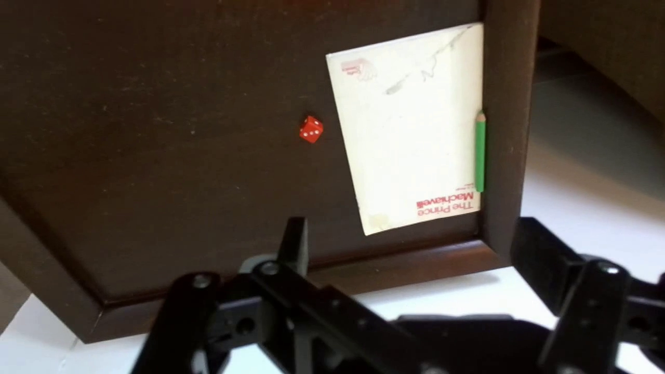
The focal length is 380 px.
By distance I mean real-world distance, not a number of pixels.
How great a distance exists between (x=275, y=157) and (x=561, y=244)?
26.6 cm

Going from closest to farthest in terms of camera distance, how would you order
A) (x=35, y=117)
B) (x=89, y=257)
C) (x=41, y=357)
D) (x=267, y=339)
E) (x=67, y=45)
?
1. (x=267, y=339)
2. (x=67, y=45)
3. (x=35, y=117)
4. (x=89, y=257)
5. (x=41, y=357)

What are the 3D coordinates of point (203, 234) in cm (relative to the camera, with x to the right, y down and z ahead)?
(-13.9, 4.8, 40.2)

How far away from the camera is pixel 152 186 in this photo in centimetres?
36.5

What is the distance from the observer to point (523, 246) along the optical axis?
15.0 centimetres

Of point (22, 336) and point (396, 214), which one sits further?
point (22, 336)

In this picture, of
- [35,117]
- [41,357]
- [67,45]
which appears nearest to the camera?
[67,45]

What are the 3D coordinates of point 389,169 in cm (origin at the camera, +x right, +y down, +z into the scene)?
(5.2, -1.8, 36.2)

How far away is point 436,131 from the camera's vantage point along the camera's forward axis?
340 millimetres

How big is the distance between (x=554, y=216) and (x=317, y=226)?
32.5 cm

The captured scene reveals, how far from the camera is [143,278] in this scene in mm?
432

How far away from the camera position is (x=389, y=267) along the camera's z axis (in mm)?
422

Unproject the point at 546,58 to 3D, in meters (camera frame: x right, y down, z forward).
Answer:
(0.466, -0.286, 0.840)

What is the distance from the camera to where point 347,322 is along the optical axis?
8.5 cm

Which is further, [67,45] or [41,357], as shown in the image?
[41,357]

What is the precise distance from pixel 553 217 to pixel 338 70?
37.0cm

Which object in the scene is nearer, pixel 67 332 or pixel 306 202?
pixel 306 202

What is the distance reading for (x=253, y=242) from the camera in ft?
1.352

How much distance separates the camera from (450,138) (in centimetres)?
34.5

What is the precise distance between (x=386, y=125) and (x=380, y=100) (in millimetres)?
24

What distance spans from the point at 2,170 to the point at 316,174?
282 millimetres

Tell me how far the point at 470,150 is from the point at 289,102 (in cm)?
17.2

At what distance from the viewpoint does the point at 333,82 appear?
0.315m
